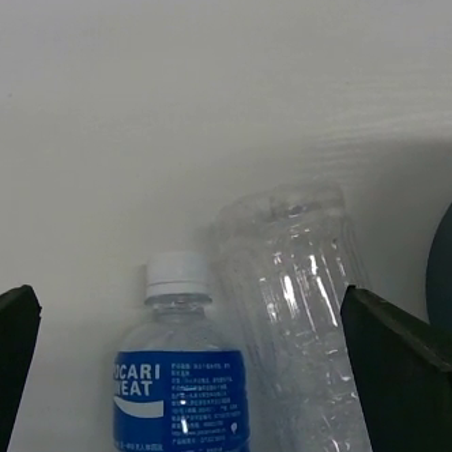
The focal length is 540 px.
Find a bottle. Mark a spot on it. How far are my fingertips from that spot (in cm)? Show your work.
Where the fingertips would meet: pixel (187, 299), depth ≈ 14.9 cm
Bottle: pixel (181, 410), depth ≈ 21.9 cm
Forward = object depth - fingertip depth = 21.9 - 14.9 = 7.0 cm
Right of the fingertips ≈ -0.6 cm
Down from the fingertips ≈ 5.4 cm
Total distance = sqrt(forward^2 + right^2 + down^2) = sqrt(7.0^2 + (-0.6)^2 + 5.4^2) = 8.9 cm
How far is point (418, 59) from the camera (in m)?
0.29
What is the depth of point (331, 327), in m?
0.27
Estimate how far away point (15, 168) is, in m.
0.30
